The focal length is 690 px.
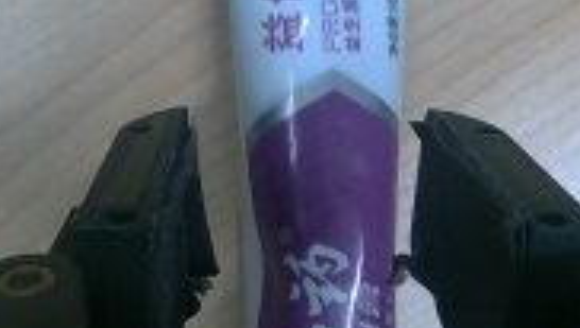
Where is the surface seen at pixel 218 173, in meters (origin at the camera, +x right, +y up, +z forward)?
(-0.016, -0.002, 0.156)

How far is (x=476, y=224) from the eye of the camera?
0.279 ft

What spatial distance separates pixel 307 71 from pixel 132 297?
0.243ft

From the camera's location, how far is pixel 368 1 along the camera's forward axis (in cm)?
14.2

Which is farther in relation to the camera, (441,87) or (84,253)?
(441,87)

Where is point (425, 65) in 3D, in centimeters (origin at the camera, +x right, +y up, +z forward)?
(3.1, 2.3, 16.1)

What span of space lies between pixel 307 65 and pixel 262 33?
1.1 cm

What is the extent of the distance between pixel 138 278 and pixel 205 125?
8.5 cm

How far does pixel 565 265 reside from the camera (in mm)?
75

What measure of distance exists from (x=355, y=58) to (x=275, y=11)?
0.73 inches

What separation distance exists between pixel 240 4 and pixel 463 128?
62 millimetres

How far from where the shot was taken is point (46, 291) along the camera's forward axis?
0.226 ft

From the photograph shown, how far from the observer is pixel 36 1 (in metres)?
0.151

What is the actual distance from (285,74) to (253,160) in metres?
0.019

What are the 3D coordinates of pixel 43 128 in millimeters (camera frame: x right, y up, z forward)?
(-55, 8, 151)

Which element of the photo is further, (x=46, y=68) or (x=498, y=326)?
(x=46, y=68)

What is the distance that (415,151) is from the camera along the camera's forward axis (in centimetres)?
16.1

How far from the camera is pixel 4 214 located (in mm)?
150

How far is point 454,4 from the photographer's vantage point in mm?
162

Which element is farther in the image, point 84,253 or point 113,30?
point 113,30

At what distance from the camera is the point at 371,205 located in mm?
136
